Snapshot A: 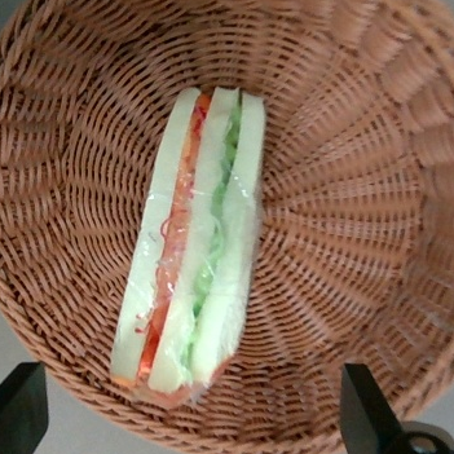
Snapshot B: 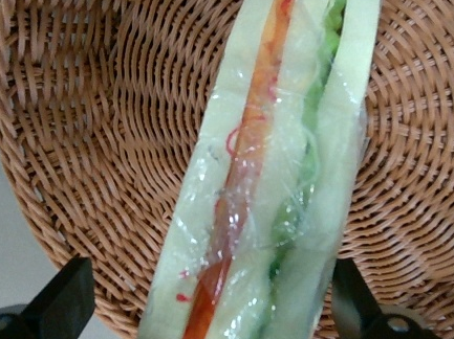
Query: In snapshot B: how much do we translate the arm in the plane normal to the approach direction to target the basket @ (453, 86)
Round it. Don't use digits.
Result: Right by four inches, then up by three inches
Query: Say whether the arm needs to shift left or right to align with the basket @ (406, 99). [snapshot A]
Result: Right
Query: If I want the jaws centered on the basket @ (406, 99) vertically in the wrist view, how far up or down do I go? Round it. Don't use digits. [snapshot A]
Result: Up by four inches
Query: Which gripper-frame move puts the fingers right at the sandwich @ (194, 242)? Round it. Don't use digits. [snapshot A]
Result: Left by zero inches, then up by one inch, then forward by three inches
